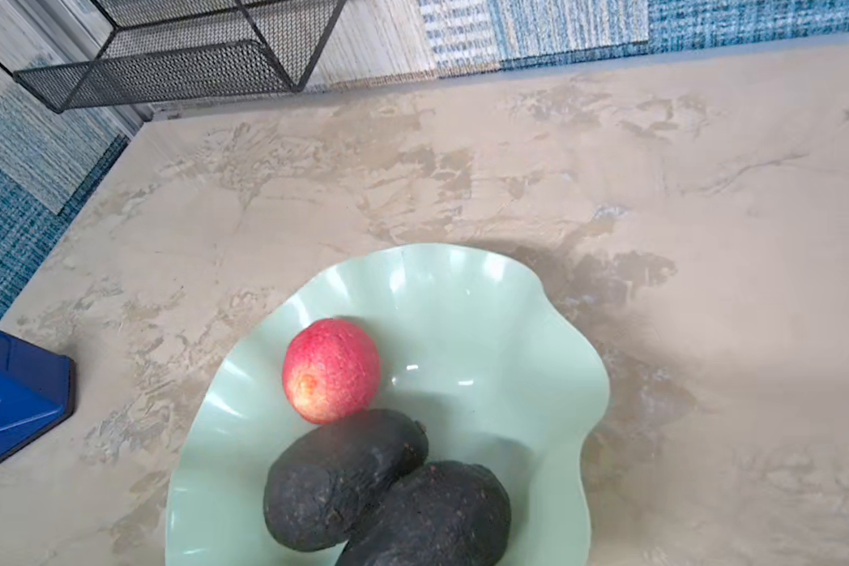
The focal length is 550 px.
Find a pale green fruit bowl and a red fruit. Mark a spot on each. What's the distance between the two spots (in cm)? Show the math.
Pale green fruit bowl: pixel (491, 370), depth ≈ 31.2 cm
Red fruit: pixel (334, 361), depth ≈ 29.5 cm
Difference in the image plane ≈ 8.5 cm
Depth difference = 31.2 - 29.5 = 1.7 cm
Distance = sqrt(difference in the image plane^2 + depth difference^2) = sqrt(8.5^2 + 1.7^2) = 8.7 cm
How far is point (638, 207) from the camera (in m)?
0.358
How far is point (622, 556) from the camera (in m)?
0.260
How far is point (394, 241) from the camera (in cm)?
42.0
